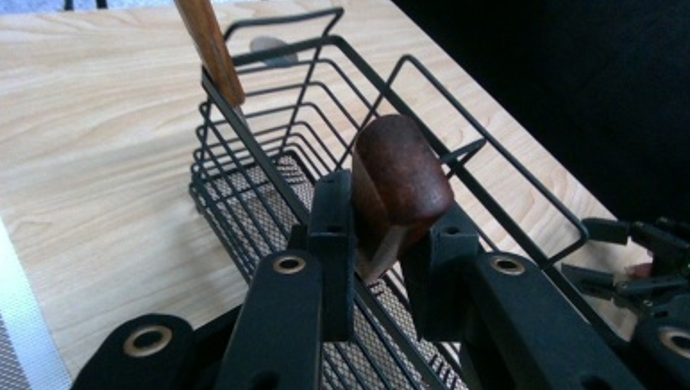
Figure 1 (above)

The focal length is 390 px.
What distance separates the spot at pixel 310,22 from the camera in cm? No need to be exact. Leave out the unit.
45
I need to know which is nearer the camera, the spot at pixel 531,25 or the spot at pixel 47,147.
spot at pixel 47,147
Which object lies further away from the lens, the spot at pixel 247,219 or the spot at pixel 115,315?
spot at pixel 247,219
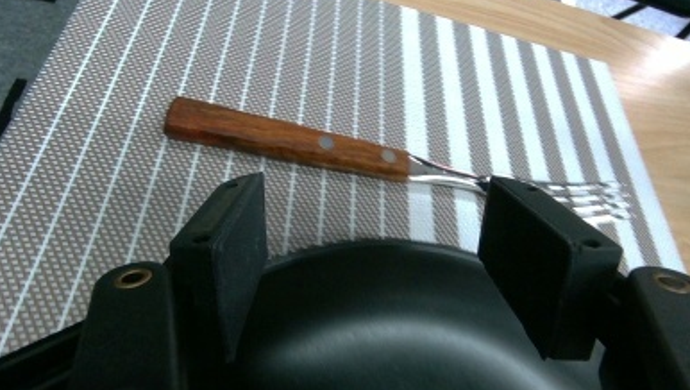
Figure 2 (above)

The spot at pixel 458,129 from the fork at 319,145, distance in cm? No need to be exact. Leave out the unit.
8
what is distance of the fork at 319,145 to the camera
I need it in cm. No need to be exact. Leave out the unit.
16
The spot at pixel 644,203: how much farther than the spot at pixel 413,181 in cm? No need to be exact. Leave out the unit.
4
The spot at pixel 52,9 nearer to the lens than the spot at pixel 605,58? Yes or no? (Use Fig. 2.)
no
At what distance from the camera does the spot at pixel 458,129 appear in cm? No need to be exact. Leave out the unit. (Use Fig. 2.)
20
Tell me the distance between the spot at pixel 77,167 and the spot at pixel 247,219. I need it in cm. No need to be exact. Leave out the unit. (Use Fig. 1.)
11
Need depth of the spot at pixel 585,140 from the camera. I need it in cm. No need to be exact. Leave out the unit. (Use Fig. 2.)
22
